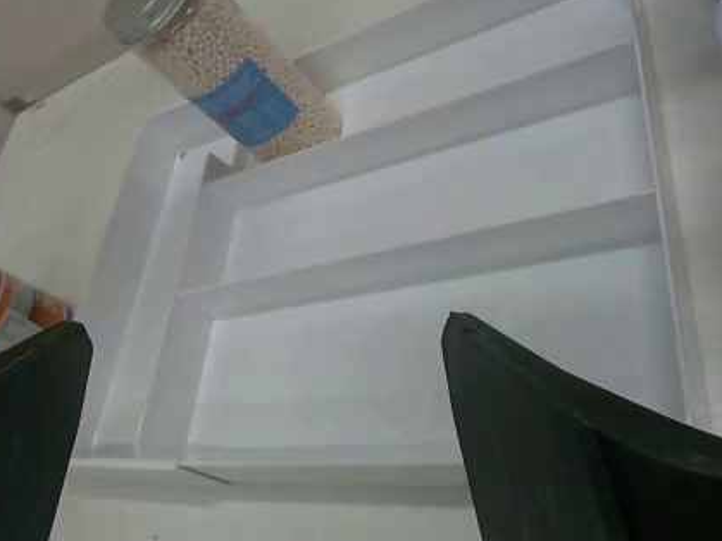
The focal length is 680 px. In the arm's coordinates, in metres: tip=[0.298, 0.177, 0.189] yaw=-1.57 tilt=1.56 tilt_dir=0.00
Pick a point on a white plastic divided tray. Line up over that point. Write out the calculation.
White plastic divided tray: at (267, 307)
Where the gripper would land: (555, 516)
Gap right in the picture ≈ -0.129 m
Gap up in the picture ≈ 0.143 m
Picture right, in the arm's axes = (cos(yaw), sin(yaw)) = (cos(-1.57), sin(-1.57)) = (0.001, -1.000)
Picture up, in the arm's axes = (-sin(yaw), cos(yaw)) = (1.000, 0.001)
Move = gap right × picture right + gap up × picture up = -0.129 × (0.001, -1.000) + 0.143 × (1.000, 0.001) = (0.143, 0.129) m
New position = tip + move = (0.298, 0.177) + (0.143, 0.129) = (0.441, 0.306) m
Length of the move = √(0.143² + 0.129²) = 0.193 m
Lined up before moving (within 0.02 m)? 0.193 ≥ 0.02, so no
